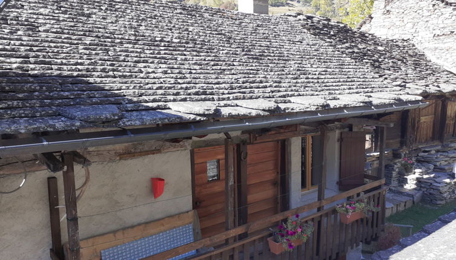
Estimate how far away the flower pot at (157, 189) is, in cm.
488.3
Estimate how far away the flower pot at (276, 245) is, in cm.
518.4
